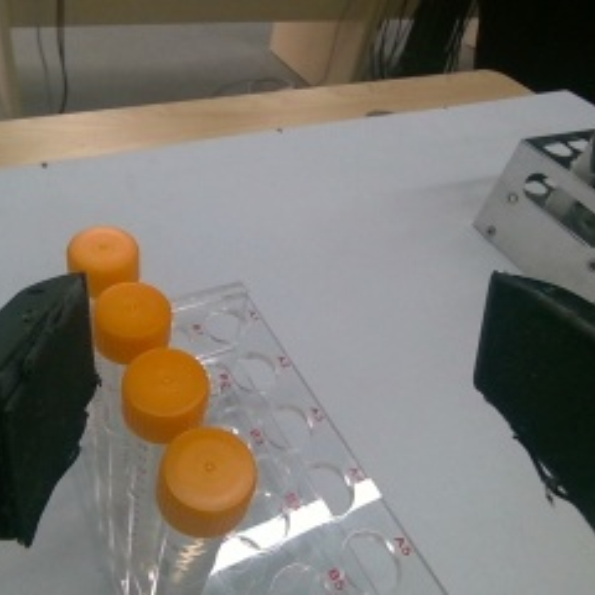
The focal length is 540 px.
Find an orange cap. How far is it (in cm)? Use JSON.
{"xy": [207, 474], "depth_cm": 11.1}
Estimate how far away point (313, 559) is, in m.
0.153
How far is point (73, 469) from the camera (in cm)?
23.3
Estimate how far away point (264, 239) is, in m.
0.359
